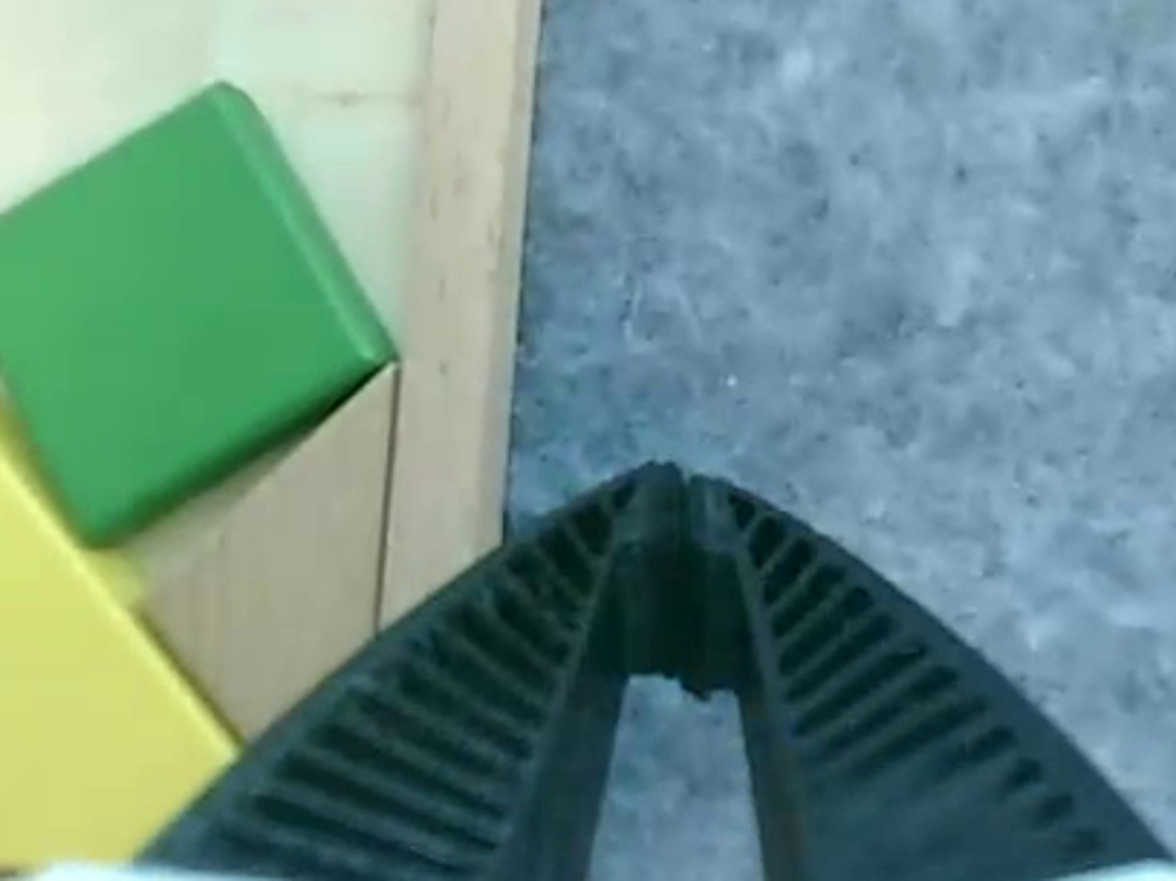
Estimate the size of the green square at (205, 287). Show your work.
Real span ≈ 3.5 cm
Edge pixels: (15, 402), (320, 219)
Span in pixels = √((320 − 15)² + (402 − 219)²) = 356 px
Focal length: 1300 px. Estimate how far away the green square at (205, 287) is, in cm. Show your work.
Depth = focal length × real span ÷ span in pixels = 1300 × 3.5 ÷ 356 = 12.8 cm
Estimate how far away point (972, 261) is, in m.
0.137
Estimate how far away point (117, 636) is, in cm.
12.9
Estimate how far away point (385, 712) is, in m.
0.090
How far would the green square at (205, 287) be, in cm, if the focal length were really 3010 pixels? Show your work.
Depth = focal length × real span ÷ span in pixels = 3010 × 3.5 ÷ 356 = 29.6 cm
